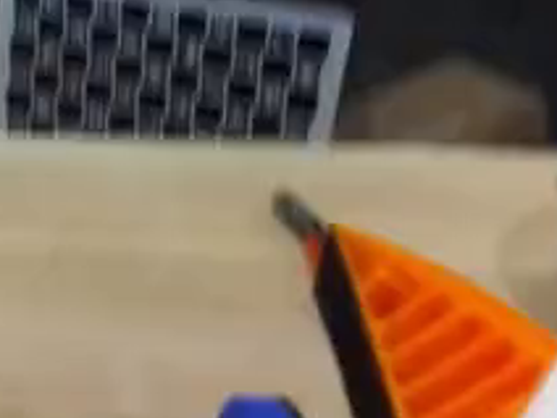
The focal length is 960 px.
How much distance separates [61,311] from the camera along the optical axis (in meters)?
0.589

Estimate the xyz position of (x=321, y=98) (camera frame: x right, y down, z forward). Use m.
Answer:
(0.067, -0.185, 1.656)

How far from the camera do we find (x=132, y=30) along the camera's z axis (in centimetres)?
166.8

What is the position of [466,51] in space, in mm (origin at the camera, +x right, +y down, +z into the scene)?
(506, -441, 2839)

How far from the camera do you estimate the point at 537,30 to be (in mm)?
2976

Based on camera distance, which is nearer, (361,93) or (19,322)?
(19,322)

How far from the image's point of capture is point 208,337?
59.0 cm

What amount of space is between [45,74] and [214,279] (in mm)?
1199

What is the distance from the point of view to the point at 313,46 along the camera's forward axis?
5.322ft

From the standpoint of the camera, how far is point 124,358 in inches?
22.32

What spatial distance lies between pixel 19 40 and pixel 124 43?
0.673 feet

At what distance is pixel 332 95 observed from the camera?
5.426ft

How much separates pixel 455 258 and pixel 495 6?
254.2 centimetres

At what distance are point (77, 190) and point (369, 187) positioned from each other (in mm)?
213

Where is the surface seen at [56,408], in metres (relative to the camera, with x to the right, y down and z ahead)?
(-0.124, 0.113, 0.529)

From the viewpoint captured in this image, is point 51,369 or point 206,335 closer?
point 51,369

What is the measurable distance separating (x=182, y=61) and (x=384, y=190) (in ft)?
3.286

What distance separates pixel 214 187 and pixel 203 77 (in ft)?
3.258

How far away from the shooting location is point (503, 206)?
0.730 metres

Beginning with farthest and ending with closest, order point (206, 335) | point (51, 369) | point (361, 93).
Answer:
point (361, 93), point (206, 335), point (51, 369)

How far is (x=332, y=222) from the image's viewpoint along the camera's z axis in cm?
69.2

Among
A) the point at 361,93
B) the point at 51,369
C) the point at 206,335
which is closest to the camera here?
the point at 51,369
